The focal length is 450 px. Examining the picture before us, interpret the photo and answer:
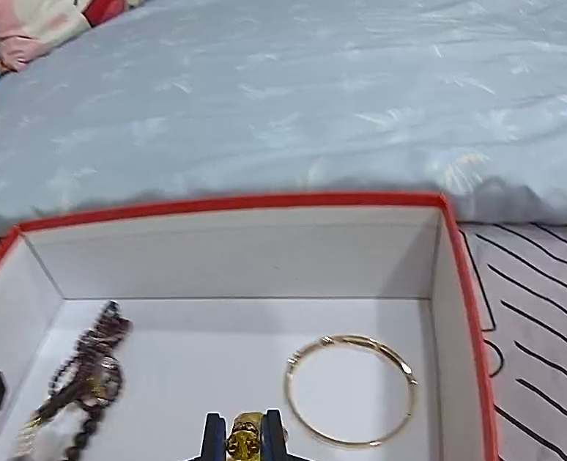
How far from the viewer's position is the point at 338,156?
0.280m

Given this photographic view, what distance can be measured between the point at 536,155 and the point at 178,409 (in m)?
0.265

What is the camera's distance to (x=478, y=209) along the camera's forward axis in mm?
256

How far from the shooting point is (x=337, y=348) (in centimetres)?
21.2

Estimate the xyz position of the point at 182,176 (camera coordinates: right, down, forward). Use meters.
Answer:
(-0.064, -0.035, 0.286)

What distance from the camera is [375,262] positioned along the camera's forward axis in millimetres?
218

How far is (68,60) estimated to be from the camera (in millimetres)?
621

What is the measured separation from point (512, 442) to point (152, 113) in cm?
35.9

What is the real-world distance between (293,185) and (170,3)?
0.703m

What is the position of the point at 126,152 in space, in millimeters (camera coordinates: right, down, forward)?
(-117, -62, 330)

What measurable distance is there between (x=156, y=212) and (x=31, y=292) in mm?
98

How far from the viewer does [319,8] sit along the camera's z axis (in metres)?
0.616

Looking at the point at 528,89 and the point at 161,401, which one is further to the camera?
the point at 528,89

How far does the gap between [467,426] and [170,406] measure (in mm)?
135

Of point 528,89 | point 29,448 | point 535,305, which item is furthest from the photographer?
point 528,89

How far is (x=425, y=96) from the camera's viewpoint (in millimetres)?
339

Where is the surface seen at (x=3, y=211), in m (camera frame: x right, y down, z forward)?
(-0.216, -0.024, 0.307)

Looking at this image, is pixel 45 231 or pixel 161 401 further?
pixel 45 231

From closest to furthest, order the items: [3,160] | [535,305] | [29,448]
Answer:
[29,448], [535,305], [3,160]

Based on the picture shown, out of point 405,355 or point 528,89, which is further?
point 528,89

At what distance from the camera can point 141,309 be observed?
25.0 centimetres

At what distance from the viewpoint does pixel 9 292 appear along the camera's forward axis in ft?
0.719

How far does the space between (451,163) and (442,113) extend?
6.9 cm
